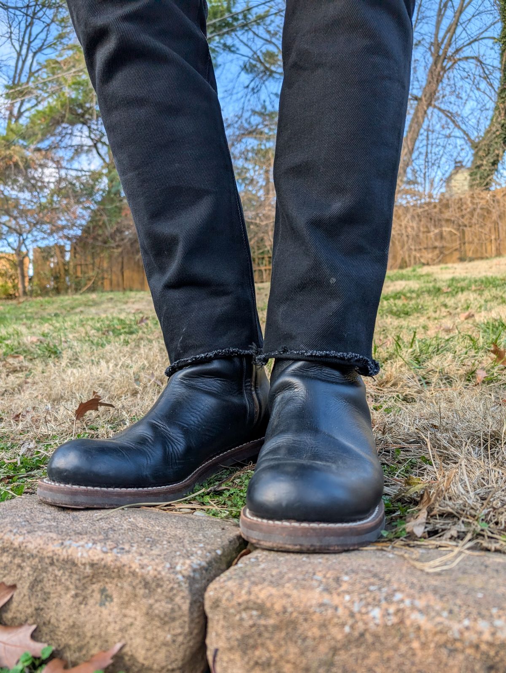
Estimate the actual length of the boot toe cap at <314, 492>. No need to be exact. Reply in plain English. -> In real life, the boot toe cap at <314, 492> is about 10 centimeters long.
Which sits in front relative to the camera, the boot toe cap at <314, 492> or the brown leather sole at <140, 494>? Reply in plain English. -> Of the boot toe cap at <314, 492> and the brown leather sole at <140, 494>, the lower depth value goes to the boot toe cap.
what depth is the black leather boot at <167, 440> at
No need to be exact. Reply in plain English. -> Looking through the camera, the black leather boot at <167, 440> is about 68 centimeters away.
